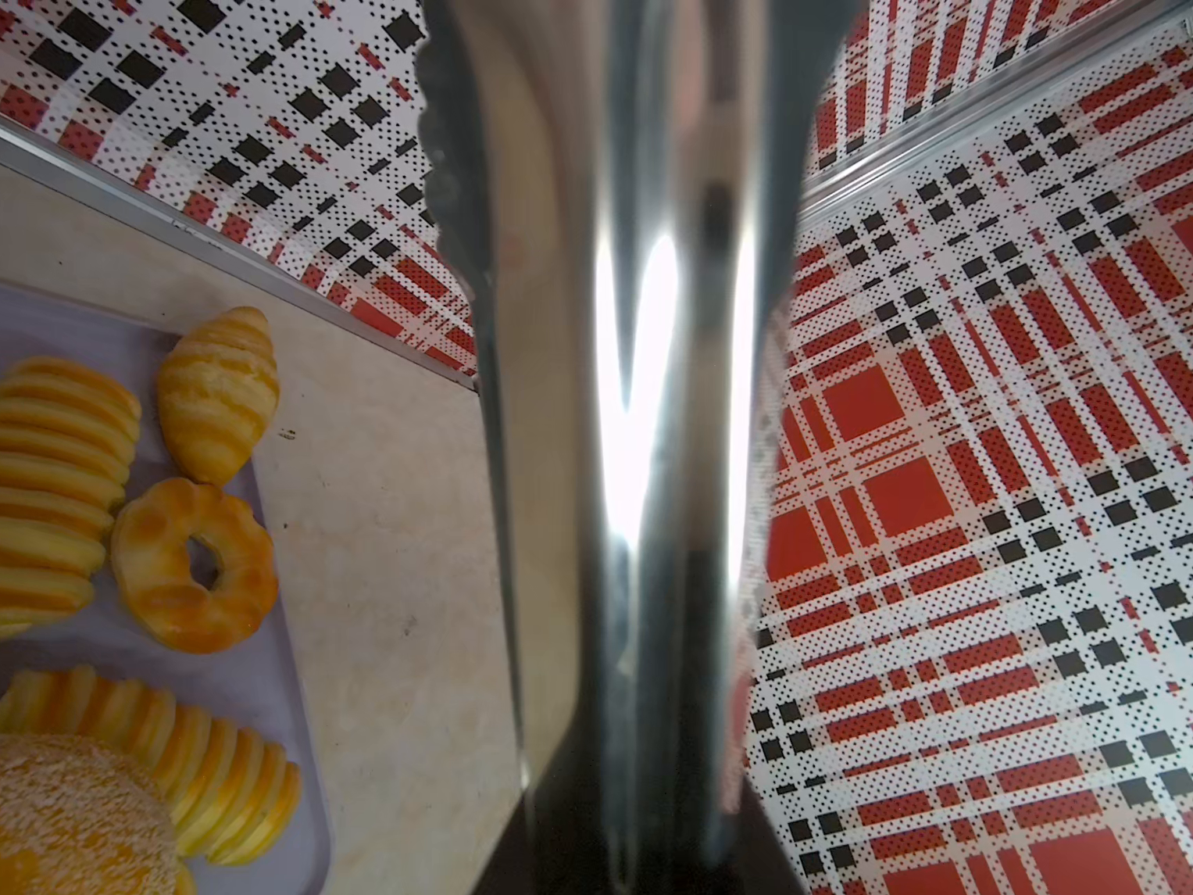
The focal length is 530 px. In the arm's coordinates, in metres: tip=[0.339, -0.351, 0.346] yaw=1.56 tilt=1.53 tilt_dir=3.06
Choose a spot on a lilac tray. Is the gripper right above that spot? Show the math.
Lilac tray: pixel (246, 692)
Spot straight below the gripper: left of the image
Error right in the image ≈ 0.063 m
Error up in the image ≈ 0.171 m
Image right, in the arm's axes = (cos(yaw), sin(yaw)) = (cos(1.56), sin(1.56)) = (0.011, 1.000)
Image up, in the arm's axes = (-sin(yaw), cos(yaw)) = (-1.000, 0.011)
Move = error right × image right + error up × image up = 0.063 × (0.011, 1.000) + 0.171 × (-1.000, 0.011) = (-0.170, 0.065) m
New position = tip + move = (0.339, -0.351) + (-0.170, 0.065) = (0.169, -0.286) m
Length of the move = √((-0.170)² + 0.065²) = 0.182 m
Lined up (within 0.02 m)? 0.182 ≥ 0.02, so no
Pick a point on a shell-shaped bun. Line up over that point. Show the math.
Shell-shaped bun: pixel (215, 382)
Spot straight below the gripper: left of the image
Error right in the image ≈ -0.089 m, after correcting for the viewing angle (in raw pixels, the point is right of the landing spot)
Error up in the image ≈ 0.280 m
Image right, in the arm's axes = (cos(yaw), sin(yaw)) = (cos(1.56), sin(1.56)) = (0.011, 1.000)
Image up, in the arm's axes = (-sin(yaw), cos(yaw)) = (-1.000, 0.011)
Move = error right × image right + error up × image up = -0.089 × (0.011, 1.000) + 0.280 × (-1.000, 0.011) = (-0.281, -0.086) m
New position = tip + move = (0.339, -0.351) + (-0.281, -0.086) = (0.058, -0.437) m
Length of the move = √((-0.281)² + (-0.086)²) = 0.294 m
Lined up before moving (within 0.02 m)? 0.294 ≥ 0.02, so no
